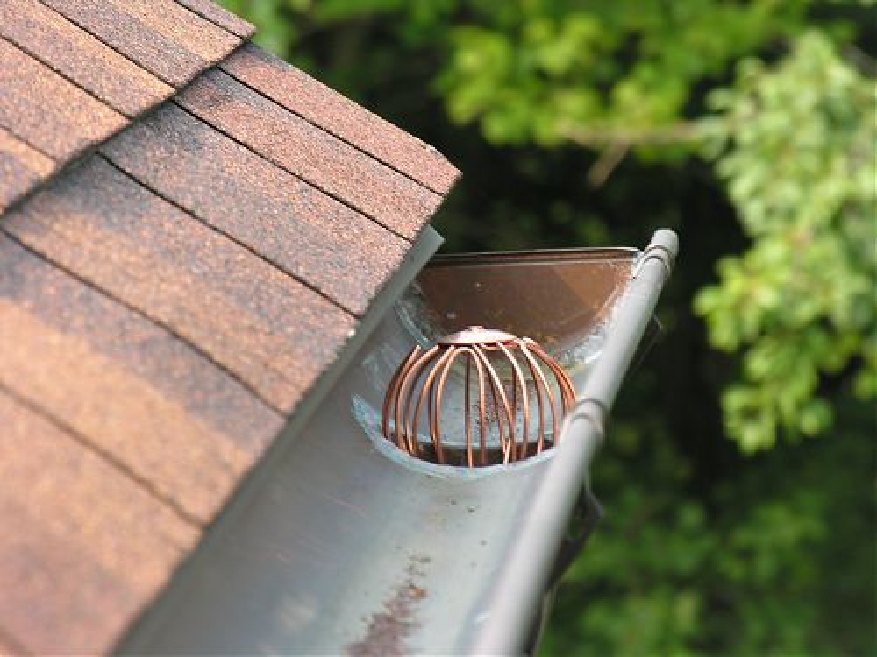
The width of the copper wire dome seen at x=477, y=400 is 9.2 centimeters.
